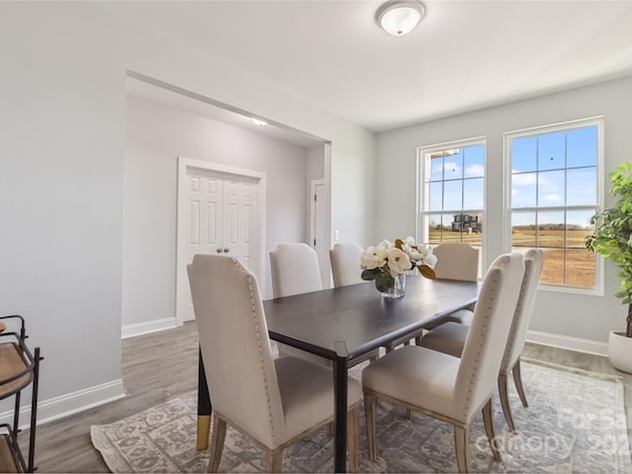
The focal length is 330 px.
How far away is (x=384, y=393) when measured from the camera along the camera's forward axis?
4.94 ft

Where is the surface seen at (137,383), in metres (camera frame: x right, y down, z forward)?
(-1.29, 1.06, 2.37)

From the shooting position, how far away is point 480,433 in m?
1.81

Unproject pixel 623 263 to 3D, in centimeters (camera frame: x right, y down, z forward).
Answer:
(249, 22, 265)

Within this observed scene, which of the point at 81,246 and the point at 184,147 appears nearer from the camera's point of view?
the point at 81,246

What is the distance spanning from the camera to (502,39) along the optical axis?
2386mm

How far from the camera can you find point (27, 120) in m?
1.82

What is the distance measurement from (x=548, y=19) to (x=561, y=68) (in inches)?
33.3

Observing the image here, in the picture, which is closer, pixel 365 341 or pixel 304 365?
pixel 365 341

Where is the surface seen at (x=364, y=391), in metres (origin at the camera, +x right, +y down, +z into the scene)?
(0.23, 0.74, 1.57)

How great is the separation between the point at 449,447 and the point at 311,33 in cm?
273

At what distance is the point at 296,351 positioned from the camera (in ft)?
6.40

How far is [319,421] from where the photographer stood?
132 cm

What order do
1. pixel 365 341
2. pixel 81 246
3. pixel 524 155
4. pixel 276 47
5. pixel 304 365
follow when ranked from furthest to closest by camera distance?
pixel 524 155 → pixel 276 47 → pixel 81 246 → pixel 304 365 → pixel 365 341

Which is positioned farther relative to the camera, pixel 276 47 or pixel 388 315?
pixel 276 47

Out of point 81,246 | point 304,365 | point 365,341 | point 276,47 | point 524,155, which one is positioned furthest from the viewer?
point 524,155

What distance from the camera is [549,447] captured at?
5.51ft

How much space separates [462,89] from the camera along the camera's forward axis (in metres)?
3.23

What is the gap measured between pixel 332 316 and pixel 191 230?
2.98 m

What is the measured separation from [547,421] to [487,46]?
2586 millimetres

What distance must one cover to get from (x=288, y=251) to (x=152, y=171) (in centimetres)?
226

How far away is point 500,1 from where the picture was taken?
6.61 ft

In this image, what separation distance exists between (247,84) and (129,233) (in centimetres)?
197
